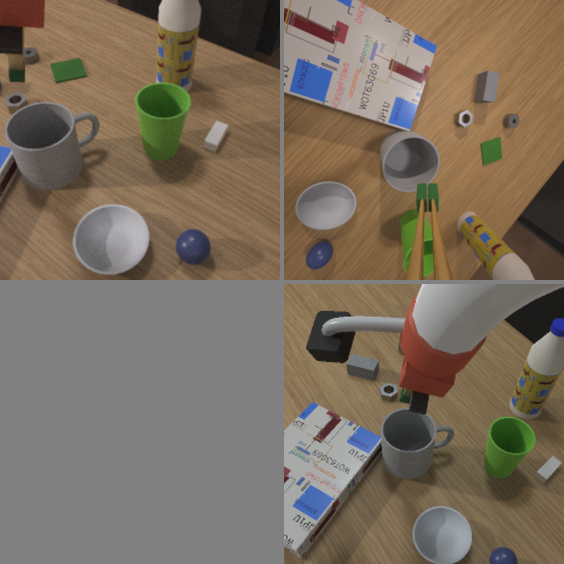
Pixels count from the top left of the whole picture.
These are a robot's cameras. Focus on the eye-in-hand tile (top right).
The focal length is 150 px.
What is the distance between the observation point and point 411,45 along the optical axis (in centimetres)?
23.0

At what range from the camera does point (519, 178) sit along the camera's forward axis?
1.367 feet

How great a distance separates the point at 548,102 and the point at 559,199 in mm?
994

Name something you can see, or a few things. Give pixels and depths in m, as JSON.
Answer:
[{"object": "bottle", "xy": [492, 250], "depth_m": 0.276}, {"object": "cup", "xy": [408, 237], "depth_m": 0.249}, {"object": "ball", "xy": [319, 255], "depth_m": 0.243}, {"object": "nut", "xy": [467, 120], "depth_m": 0.319}, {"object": "block", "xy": [486, 87], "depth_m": 0.294}, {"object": "mug", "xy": [408, 160], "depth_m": 0.296}]

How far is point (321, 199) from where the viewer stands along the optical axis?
0.257 m

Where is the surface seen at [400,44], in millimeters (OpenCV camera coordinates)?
(-37, -148, 225)

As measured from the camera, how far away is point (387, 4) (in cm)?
24.1

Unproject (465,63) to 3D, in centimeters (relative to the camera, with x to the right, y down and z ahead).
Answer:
(8.6, -16.0, 30.2)

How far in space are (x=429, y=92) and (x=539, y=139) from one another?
355mm

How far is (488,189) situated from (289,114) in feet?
1.464

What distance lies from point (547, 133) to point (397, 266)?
529mm

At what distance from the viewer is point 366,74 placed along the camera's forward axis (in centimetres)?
21.8

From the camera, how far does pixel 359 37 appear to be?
20.7 centimetres

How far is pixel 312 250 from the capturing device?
246 millimetres

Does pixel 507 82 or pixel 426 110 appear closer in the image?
pixel 426 110

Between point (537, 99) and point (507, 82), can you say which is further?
point (537, 99)

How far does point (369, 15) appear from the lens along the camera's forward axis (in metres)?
0.206

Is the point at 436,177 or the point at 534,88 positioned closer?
the point at 436,177
